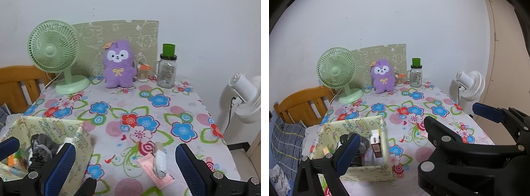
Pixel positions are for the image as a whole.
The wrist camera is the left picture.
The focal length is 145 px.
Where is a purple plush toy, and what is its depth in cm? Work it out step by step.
Position in the image: (118, 67)
Opposite edges: (103, 64), (133, 63)
Apparent span = sqrt((133 - 103)^2 + (64 - 63)^2) = 30 px
Physical span: about 12.9 cm
Distance from the camera = focal length * physical span / apparent span = 145 * 12.9 / 30 = 62.4 cm
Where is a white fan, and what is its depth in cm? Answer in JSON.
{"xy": [248, 96], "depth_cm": 54.4}
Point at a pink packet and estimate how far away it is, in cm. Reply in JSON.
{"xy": [148, 165], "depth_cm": 30.6}
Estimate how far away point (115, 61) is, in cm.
59.4
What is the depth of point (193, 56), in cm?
65.9
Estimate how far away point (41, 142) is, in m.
0.250
